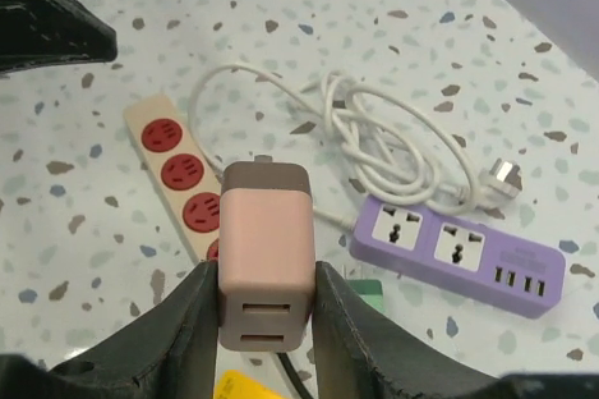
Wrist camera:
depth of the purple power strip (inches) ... 15
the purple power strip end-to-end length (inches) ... 6
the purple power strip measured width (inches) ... 2
